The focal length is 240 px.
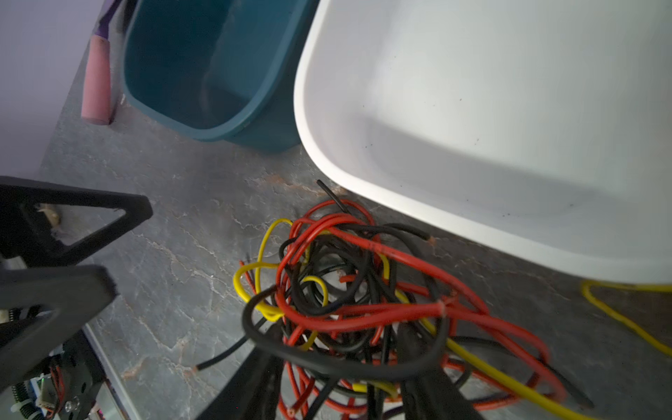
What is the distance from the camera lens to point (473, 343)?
0.417 ft

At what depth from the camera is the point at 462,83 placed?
143 millimetres

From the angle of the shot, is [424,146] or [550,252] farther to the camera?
[424,146]

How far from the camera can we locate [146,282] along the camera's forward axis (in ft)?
0.797

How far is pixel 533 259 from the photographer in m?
0.071

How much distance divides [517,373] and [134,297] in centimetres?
33.2

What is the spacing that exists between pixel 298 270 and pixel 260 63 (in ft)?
0.591

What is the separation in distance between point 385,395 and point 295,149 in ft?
0.533

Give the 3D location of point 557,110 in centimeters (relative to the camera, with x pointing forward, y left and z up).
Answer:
(12.4, -11.4, 4.5)

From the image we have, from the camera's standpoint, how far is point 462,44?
0.146 m

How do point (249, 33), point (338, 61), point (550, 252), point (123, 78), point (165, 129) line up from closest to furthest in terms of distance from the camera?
point (550, 252) < point (338, 61) < point (123, 78) < point (249, 33) < point (165, 129)

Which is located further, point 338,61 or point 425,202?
point 338,61

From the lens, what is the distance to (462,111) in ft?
0.464

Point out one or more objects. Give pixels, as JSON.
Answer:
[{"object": "loose yellow strand", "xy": [618, 316]}]

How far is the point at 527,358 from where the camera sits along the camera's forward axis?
3.98 inches

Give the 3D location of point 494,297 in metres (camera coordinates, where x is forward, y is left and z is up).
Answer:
(0.128, -0.084, -0.049)

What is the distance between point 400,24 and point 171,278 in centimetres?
28.3

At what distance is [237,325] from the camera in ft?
0.626
